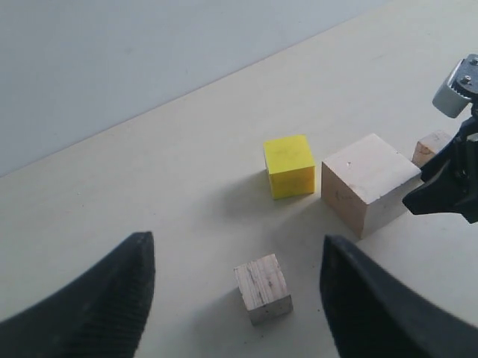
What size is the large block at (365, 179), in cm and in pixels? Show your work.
True size ≈ 10.8 cm
Endpoints: (338, 151), (400, 214)
Size in the image = √((400 - 338)² + (214 - 151)²) = 88 px
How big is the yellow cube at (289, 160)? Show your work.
True size ≈ 8.2 cm
Endpoints: (285, 137), (296, 195)
Size in the image = √((296 - 285)² + (195 - 137)²) = 59 px
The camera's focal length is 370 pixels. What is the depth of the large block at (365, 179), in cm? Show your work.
Depth = focal length × true size / size in the image = 370 × 10.8 / 88 = 45.4 cm
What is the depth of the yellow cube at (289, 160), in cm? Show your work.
Depth = focal length × true size / size in the image = 370 × 8.2 / 59 = 51.4 cm
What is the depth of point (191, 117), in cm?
66.4
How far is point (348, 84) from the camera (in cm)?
65.2
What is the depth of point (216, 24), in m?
0.645
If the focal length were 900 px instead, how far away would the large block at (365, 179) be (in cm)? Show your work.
Depth = focal length × true size / size in the image = 900 × 10.8 / 88 = 110.5 cm
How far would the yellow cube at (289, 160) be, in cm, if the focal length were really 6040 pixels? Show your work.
Depth = focal length × true size / size in the image = 6040 × 8.2 / 59 = 839.5 cm
